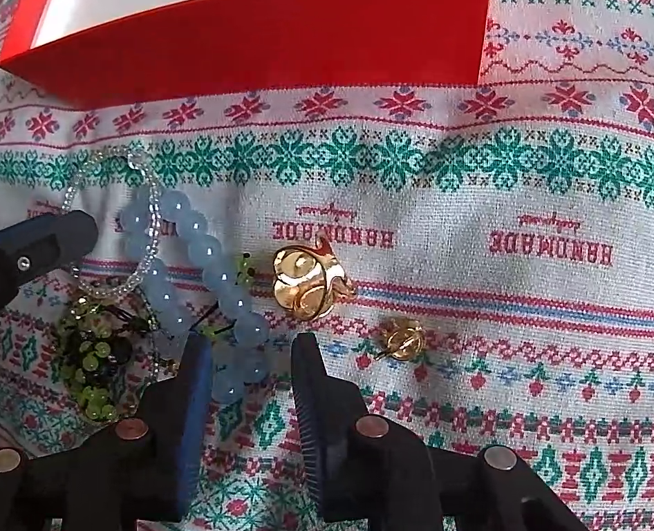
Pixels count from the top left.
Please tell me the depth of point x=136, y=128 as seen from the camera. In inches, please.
6.2

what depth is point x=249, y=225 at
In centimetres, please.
14.4

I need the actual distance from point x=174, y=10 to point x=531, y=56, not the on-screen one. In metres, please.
0.120

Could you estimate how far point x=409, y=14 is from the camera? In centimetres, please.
9.8

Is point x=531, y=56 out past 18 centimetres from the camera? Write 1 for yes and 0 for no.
0

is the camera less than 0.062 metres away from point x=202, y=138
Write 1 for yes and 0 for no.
0

